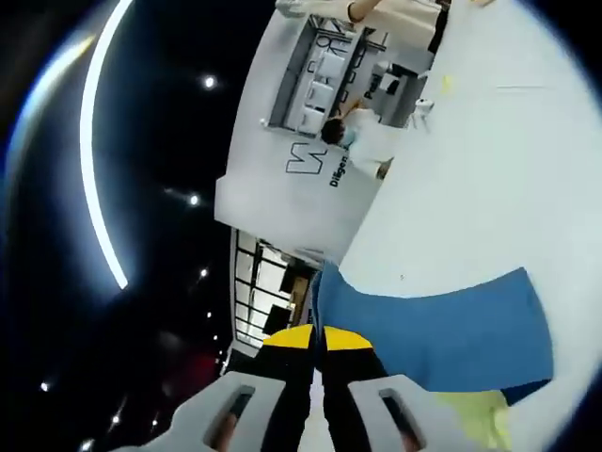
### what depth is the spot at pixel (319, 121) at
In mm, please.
Approximately 1775 mm.

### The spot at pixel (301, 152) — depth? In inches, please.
Approximately 99.9 in.

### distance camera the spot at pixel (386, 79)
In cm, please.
Approximately 156.3 cm.

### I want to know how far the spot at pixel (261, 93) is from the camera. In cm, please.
Approximately 216.1 cm.

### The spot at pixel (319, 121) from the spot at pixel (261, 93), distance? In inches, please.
Approximately 46.1 in.

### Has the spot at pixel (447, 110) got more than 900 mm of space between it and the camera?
No.

